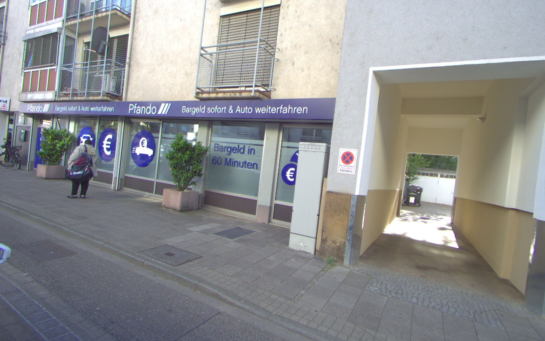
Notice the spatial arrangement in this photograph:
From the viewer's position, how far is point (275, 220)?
684 cm

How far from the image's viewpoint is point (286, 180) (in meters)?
6.80

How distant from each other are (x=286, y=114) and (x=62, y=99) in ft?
30.7

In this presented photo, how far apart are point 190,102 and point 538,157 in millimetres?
7274

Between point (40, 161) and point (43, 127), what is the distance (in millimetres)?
2640

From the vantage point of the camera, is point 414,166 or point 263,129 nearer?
point 263,129

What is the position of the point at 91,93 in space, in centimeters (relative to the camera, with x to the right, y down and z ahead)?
(-627, -280, 963)

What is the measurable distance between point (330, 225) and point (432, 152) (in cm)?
1072

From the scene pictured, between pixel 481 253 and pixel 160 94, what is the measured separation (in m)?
9.81

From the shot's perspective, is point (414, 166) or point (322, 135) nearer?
point (322, 135)

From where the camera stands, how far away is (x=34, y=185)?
8.90m

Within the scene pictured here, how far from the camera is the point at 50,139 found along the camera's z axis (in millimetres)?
10506

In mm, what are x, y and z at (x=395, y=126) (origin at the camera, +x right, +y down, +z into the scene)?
(3600, -1452, 8249)

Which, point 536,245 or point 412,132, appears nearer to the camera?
point 536,245

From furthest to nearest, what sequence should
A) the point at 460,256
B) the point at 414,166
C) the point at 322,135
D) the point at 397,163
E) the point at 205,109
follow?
the point at 414,166, the point at 397,163, the point at 322,135, the point at 205,109, the point at 460,256

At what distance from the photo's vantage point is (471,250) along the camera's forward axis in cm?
710

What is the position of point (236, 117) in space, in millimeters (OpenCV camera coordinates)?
(-924, -1437, 6866)

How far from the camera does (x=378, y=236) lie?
7.23 m

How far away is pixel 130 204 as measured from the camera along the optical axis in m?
7.55

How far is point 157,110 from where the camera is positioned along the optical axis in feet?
26.9

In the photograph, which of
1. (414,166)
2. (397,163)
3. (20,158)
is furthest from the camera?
(414,166)

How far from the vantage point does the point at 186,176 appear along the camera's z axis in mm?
7303

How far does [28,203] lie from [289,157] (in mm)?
6240
